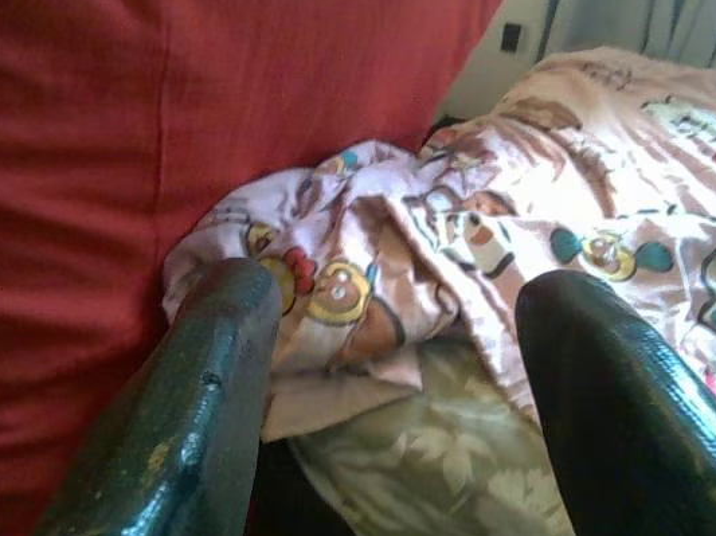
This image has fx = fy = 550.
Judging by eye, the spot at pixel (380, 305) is 22 inches from the camera.
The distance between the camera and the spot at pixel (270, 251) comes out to 24 inches.
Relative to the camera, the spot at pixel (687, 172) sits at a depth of 37 inches.
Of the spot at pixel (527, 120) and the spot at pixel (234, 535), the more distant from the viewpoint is the spot at pixel (527, 120).
